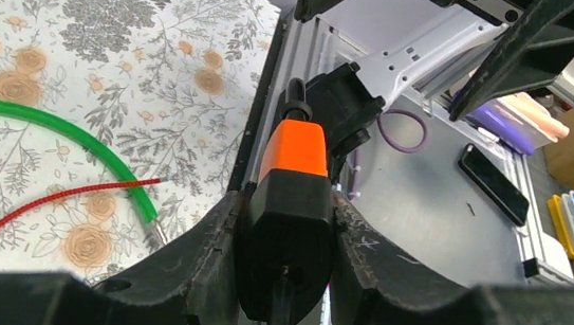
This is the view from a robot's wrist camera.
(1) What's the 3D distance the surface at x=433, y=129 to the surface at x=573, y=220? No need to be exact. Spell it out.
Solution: two hundred twenty centimetres
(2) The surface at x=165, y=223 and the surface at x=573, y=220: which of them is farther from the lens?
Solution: the surface at x=573, y=220
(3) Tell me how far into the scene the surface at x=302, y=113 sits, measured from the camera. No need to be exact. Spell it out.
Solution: sixteen centimetres
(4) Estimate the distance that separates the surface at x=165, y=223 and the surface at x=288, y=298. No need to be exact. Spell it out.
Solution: thirty-seven centimetres
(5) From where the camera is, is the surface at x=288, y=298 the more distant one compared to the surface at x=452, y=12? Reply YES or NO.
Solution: NO
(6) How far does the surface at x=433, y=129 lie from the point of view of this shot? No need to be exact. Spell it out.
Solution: eighty-two centimetres
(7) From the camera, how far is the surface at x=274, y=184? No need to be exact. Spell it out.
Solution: eleven centimetres
